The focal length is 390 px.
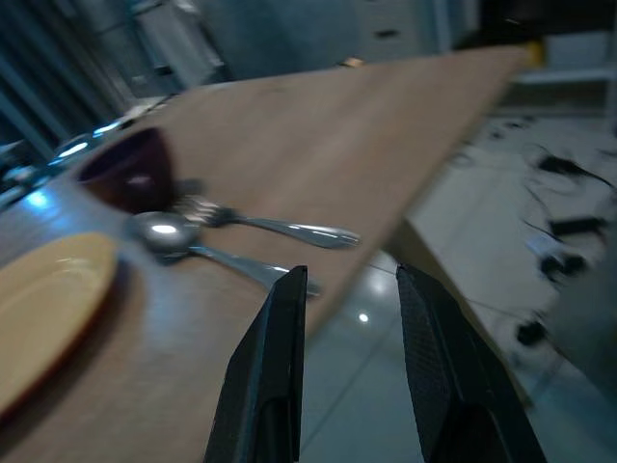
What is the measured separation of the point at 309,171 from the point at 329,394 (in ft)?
2.541

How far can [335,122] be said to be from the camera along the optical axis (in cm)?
39.3

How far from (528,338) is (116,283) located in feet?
2.997

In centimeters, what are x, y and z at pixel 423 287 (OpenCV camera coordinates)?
(2.6, 1.5, 8.9)

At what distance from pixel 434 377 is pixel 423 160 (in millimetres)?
230

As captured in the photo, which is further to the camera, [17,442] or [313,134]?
[313,134]

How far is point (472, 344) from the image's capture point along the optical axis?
0.074 metres

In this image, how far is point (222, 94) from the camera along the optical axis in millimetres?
678

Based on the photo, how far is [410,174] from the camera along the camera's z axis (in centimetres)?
27.5

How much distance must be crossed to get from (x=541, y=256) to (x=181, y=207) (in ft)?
3.322

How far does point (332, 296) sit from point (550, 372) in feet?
2.709

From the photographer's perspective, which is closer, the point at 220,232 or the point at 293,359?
the point at 293,359

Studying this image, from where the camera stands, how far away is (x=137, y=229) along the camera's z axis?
1.061 feet

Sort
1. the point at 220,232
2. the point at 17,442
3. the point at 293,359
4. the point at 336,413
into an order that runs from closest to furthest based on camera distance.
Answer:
the point at 293,359, the point at 17,442, the point at 220,232, the point at 336,413

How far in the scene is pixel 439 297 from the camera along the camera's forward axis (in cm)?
8.6

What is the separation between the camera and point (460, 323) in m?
0.078

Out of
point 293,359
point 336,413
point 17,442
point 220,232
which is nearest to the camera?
point 293,359

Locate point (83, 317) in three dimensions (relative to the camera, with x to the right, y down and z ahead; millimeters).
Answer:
(-157, 65, 270)

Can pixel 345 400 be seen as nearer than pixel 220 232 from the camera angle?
No

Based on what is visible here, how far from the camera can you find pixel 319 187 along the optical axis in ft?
1.021

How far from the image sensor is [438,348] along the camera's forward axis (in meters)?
0.073

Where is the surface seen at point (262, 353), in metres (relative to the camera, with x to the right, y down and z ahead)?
(-0.008, 0.023, 0.070)

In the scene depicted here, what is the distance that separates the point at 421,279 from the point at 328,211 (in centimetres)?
18.9
